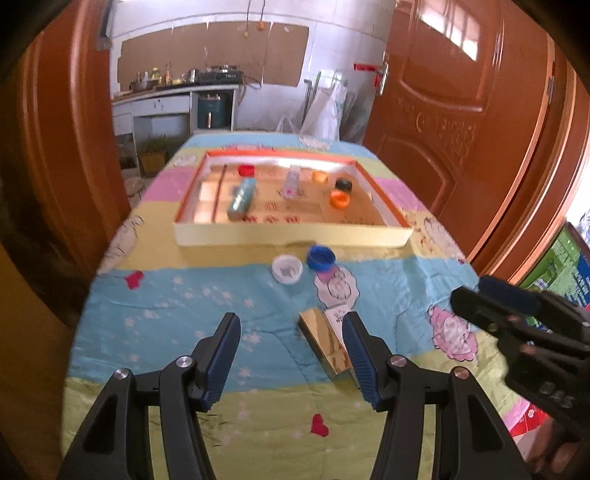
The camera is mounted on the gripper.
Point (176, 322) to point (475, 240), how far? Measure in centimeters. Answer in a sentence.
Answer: In the real scene, point (176, 322) and point (475, 240) are separated by 71 centimeters, point to point.
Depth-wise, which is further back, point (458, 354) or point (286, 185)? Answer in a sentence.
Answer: Out of point (458, 354) and point (286, 185), the one further from the camera is point (286, 185).
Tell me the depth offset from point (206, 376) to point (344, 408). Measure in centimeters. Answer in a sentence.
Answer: The front-to-back separation from point (206, 376) back to point (344, 408) is 8 centimeters.
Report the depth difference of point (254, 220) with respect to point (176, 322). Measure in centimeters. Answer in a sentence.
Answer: Measured from the camera, point (254, 220) sits behind point (176, 322) by 11 centimeters.
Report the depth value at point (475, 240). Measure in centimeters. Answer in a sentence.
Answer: The range from the camera to point (475, 240) is 49 centimeters.
